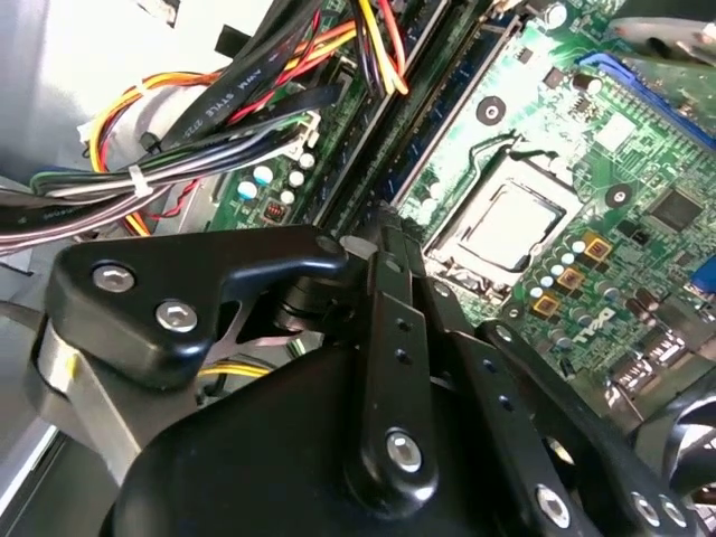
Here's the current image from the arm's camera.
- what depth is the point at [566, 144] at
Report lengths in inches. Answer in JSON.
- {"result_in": 7.3}
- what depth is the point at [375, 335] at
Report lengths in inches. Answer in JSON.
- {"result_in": 3.3}
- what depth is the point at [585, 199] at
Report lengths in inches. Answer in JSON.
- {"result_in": 7.8}
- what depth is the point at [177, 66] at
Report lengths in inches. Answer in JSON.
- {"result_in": 7.2}
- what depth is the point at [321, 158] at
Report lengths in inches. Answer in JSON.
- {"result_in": 7.0}
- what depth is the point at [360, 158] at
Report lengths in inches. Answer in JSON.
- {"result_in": 7.1}
